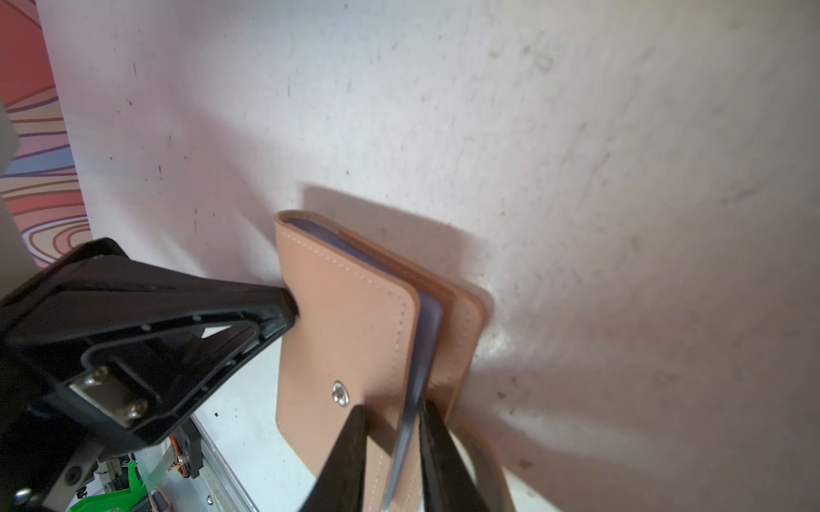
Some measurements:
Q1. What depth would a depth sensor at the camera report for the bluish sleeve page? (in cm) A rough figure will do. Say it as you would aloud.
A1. eight centimetres

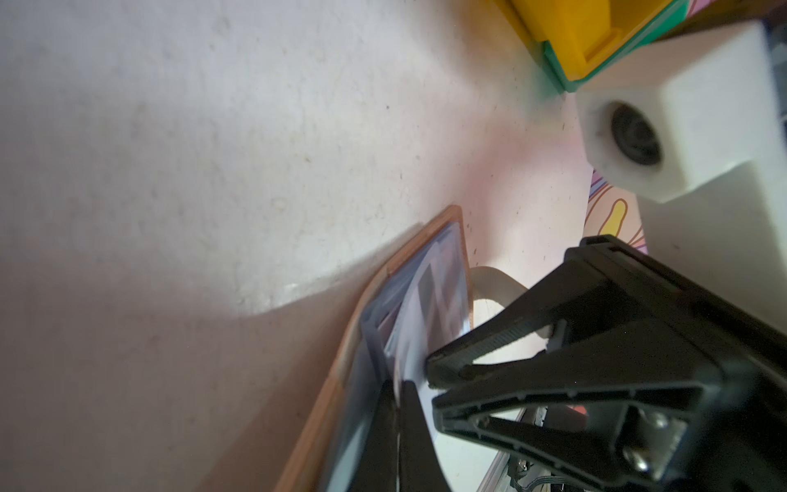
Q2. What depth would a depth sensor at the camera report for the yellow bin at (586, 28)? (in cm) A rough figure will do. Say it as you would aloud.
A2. thirteen centimetres

